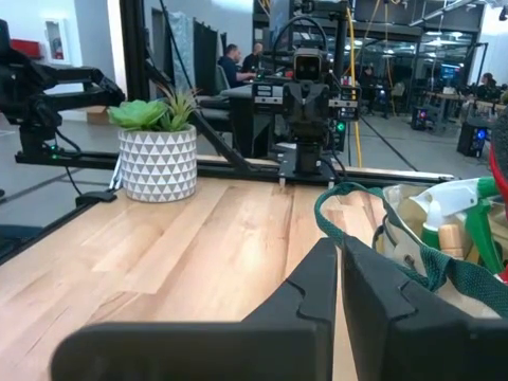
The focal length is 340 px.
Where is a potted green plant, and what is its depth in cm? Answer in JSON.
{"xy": [157, 133], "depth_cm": 56.5}
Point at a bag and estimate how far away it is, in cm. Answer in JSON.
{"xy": [463, 284], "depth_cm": 20.0}
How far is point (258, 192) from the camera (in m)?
0.703
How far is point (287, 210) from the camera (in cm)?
62.5
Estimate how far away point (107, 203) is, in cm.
58.7
